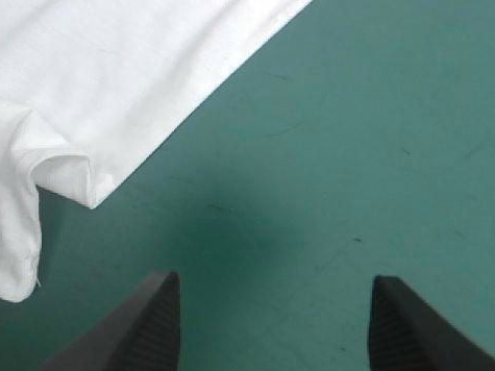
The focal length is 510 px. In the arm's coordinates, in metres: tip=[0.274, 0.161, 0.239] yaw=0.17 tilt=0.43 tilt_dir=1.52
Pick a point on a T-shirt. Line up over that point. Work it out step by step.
T-shirt: at (77, 54)
Where the gripper would land: (241, 252)
Offset right in the picture ≈ -0.088 m
Offset up in the picture ≈ 0.103 m
Picture right, in the arm's axes = (cos(yaw), sin(yaw)) = (cos(0.17), sin(0.17)) = (0.986, 0.169)
Picture up, in the arm's axes = (-sin(yaw), cos(yaw)) = (-0.169, 0.986)
Move = offset right * picture right + offset up * picture up = -0.088 * (0.986, 0.169) + 0.103 * (-0.169, 0.986) = (-0.104, 0.087) m
Target = tip + move = (0.274, 0.161) + (-0.104, 0.087) = (0.170, 0.248) m
Length of the move = sqrt((-0.104)^2 + 0.087^2) = 0.136 m
Lined up to begin with (within 0.02 m)? 0.136 >= 0.02, so no
